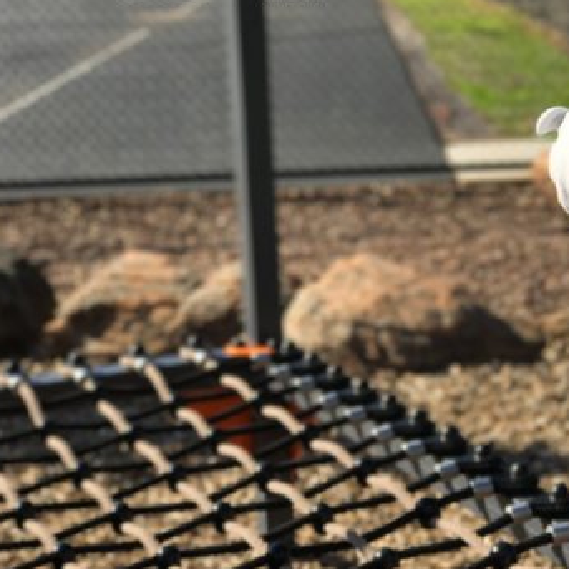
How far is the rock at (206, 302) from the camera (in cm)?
517.2
